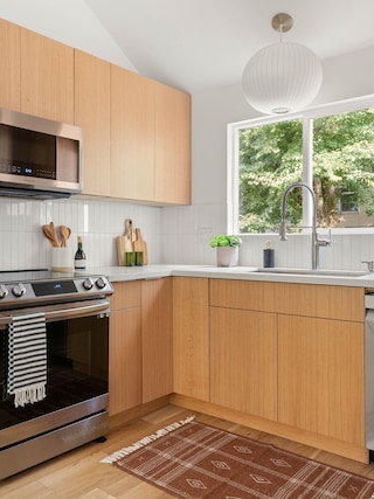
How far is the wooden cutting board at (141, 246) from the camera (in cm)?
363.7
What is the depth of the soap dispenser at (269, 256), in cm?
316.4
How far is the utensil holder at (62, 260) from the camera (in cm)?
294.7
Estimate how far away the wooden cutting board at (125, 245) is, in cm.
352.1
